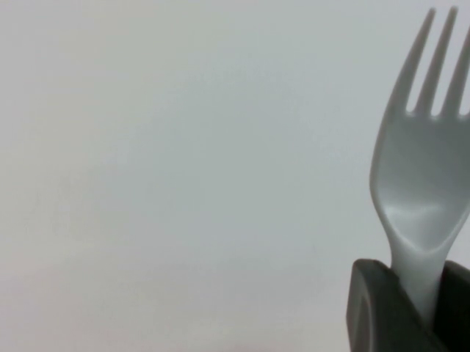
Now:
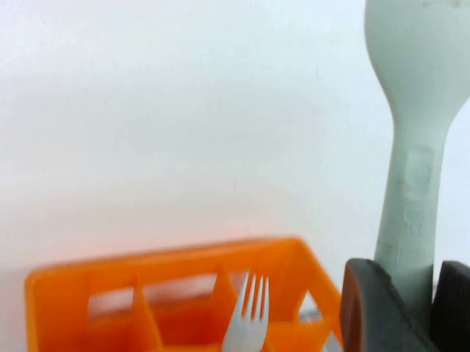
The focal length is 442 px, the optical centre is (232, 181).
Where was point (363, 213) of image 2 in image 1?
out of view
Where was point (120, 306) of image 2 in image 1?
out of view
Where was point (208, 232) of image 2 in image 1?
out of view
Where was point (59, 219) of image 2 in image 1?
out of view
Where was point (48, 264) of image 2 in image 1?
out of view
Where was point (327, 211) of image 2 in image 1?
out of view
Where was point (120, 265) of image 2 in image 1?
out of view
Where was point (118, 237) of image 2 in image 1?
out of view
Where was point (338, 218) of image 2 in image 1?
out of view
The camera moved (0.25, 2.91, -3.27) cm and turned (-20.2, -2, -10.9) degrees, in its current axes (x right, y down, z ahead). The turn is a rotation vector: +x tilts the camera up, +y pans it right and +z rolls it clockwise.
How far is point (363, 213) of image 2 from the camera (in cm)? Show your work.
Match in image 1: out of view, so can't triangulate
Depth by eye ≈ 42.2 cm
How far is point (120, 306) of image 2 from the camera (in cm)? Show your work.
Match in image 1: out of view, so can't triangulate
Depth by eye ≈ 34.6 cm
